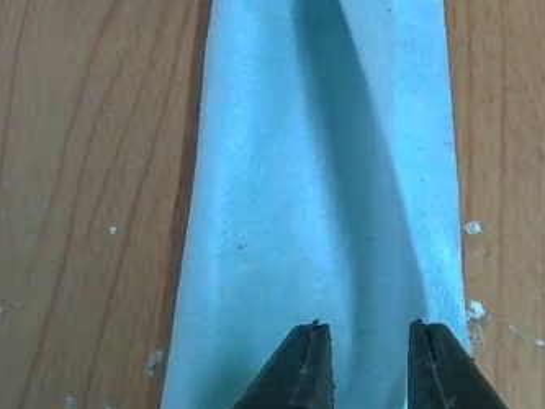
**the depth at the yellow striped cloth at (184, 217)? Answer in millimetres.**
No yellow striped cloth in view, so I can't say.

**How far does the cloth at (316, 162) lie from the point of view of this shot? Answer in millimetres.**
Estimated at 133 mm.

**Tell me the distance between the point at (105, 334) and the point at (542, 125). Answer in millimetres.**
About 102 mm apart.

**How far back from the lens is the point at (323, 293)? Answer in millimetres.**
128 mm from the camera.

